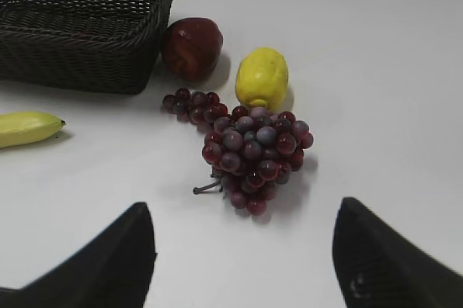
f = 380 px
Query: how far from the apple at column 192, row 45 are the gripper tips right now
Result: 14.1 inches.
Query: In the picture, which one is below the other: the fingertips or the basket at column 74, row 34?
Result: The fingertips.
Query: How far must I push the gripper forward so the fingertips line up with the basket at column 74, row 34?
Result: 12.0 inches.
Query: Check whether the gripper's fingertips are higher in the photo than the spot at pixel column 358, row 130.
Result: No.
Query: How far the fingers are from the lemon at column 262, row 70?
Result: 12.5 inches.
